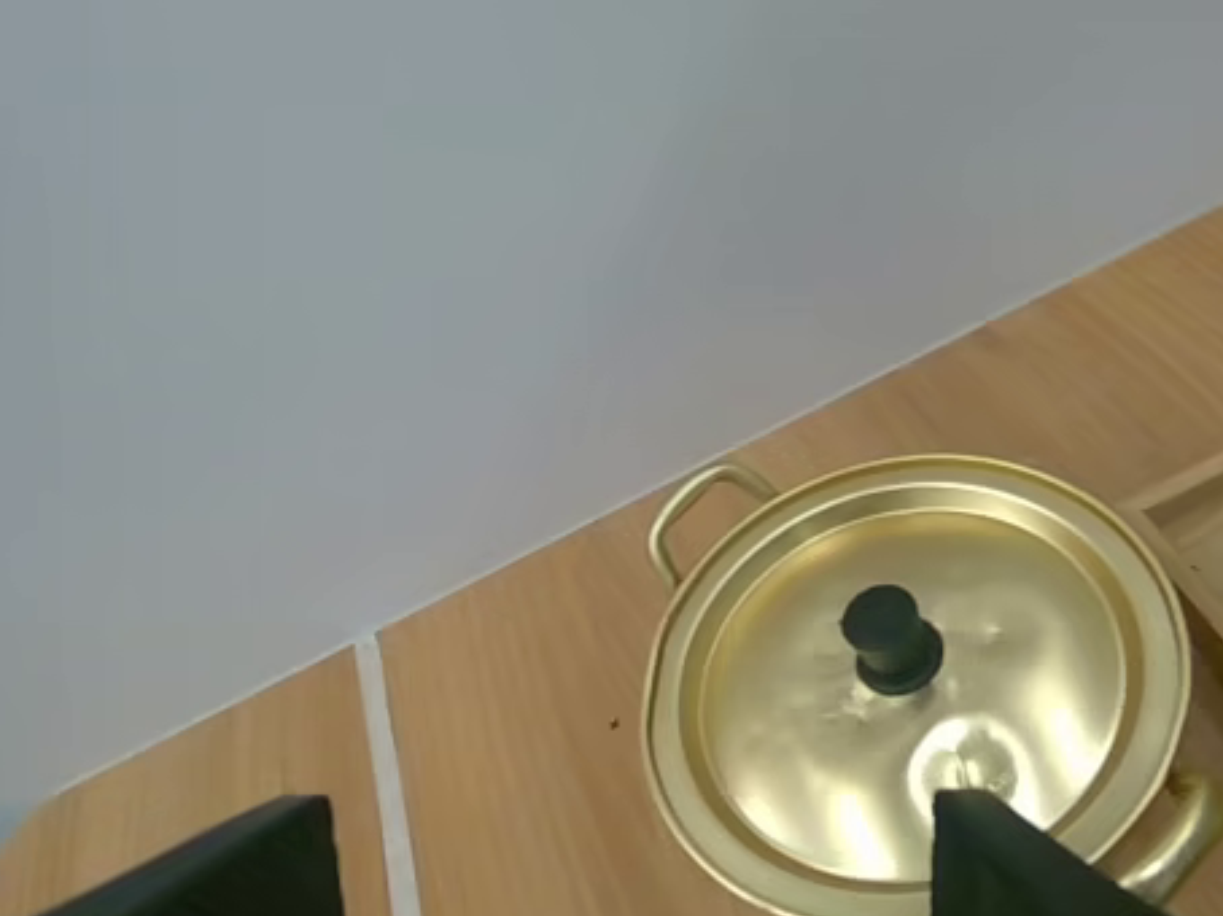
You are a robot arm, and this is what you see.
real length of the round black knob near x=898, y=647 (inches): 1.3
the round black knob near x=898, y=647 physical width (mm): 22
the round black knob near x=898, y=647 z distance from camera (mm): 302
